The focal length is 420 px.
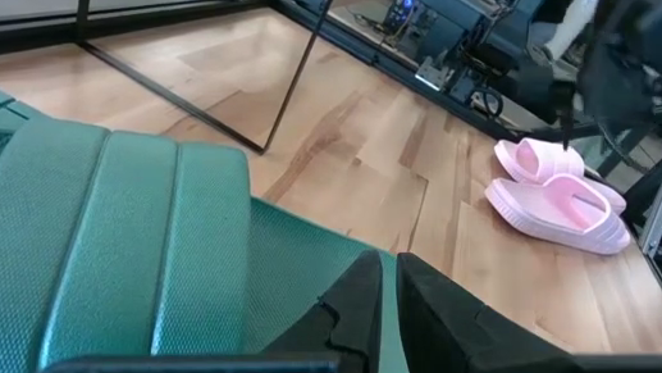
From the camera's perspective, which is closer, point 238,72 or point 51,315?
point 51,315

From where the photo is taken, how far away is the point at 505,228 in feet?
1.604

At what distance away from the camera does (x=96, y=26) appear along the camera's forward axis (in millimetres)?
421

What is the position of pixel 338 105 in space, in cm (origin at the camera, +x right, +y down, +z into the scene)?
(1.1, -10.6, 54.9)

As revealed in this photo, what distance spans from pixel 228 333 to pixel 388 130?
471 mm

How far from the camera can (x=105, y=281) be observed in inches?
4.38

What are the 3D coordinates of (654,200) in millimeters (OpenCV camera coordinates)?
(559, 24, 681)

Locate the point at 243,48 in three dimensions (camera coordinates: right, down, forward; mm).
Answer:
(-116, -185, 566)

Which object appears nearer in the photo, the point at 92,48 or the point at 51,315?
the point at 51,315

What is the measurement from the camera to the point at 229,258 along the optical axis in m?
0.127

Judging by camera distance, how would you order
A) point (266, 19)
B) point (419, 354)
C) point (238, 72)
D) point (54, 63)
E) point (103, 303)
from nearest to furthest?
point (419, 354), point (103, 303), point (54, 63), point (238, 72), point (266, 19)

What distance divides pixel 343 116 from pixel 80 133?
0.408 metres

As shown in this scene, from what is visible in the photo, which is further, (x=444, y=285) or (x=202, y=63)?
(x=202, y=63)

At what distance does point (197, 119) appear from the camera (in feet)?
1.277

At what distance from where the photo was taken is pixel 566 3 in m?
0.621

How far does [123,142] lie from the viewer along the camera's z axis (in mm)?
145

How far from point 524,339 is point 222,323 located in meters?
0.081

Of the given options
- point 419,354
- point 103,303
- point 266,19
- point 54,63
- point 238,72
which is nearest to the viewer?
point 419,354

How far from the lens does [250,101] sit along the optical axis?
0.459m

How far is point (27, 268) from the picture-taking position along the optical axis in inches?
4.23

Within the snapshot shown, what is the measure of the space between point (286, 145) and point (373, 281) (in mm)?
344

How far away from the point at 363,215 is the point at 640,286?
1.418 feet

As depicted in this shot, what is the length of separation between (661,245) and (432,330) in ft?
2.871
